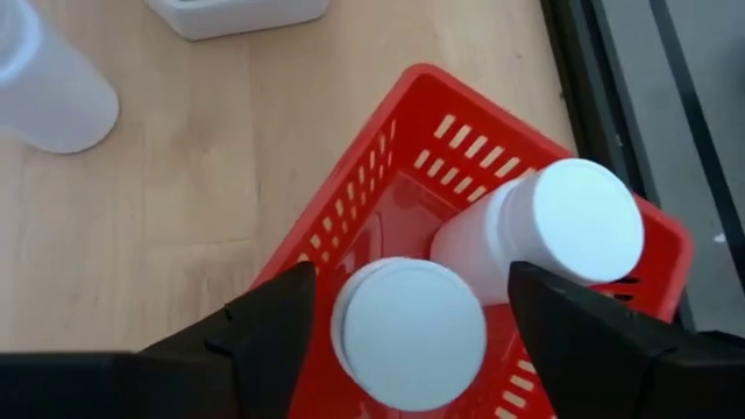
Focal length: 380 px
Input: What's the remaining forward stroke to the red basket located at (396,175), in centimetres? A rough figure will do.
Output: roughly 7 cm
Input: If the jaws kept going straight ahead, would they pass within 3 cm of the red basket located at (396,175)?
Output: yes
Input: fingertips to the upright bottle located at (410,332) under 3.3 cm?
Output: yes
